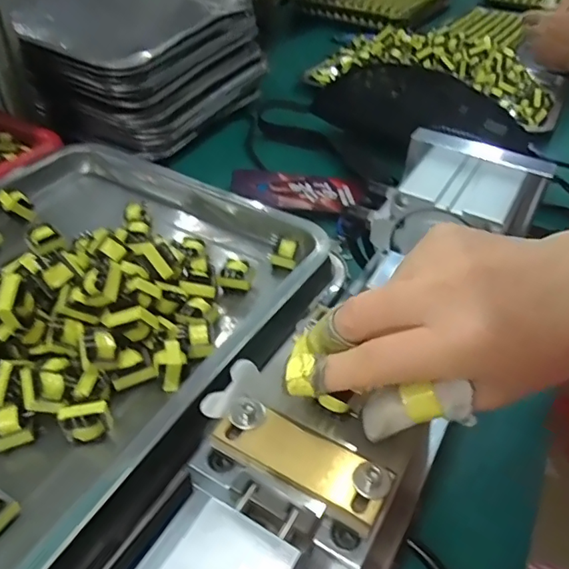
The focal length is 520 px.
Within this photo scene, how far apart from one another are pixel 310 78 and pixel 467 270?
73.4 centimetres

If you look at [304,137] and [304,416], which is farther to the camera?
[304,137]

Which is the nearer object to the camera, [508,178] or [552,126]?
[508,178]

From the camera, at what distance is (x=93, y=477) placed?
28.7cm

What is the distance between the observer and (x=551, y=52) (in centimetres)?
85.6

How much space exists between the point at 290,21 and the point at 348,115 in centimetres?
57.3

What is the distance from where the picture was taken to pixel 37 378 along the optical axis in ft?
0.926

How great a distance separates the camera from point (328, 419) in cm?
23.7

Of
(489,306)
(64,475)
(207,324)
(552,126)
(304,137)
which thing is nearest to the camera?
(489,306)

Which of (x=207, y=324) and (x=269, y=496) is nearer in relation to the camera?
(x=269, y=496)

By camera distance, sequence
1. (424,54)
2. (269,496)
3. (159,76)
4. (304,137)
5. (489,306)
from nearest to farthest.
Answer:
(489,306) < (269,496) < (159,76) < (304,137) < (424,54)

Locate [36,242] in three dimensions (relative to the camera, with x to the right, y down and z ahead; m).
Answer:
(-0.194, -0.033, 0.403)

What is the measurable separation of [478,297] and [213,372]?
18.0cm

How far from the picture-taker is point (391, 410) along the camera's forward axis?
0.220m

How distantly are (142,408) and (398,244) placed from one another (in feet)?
0.674

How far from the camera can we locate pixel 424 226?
352mm

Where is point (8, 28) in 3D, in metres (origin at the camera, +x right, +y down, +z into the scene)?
(-0.284, -0.264, 0.532)

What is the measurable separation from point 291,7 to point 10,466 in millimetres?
1089

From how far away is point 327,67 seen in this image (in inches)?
33.45

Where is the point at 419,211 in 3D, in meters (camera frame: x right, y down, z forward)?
(0.091, -0.049, 0.346)

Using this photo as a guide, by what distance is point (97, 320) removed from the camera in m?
0.327

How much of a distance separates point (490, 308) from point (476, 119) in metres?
0.478

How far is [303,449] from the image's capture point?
0.729ft
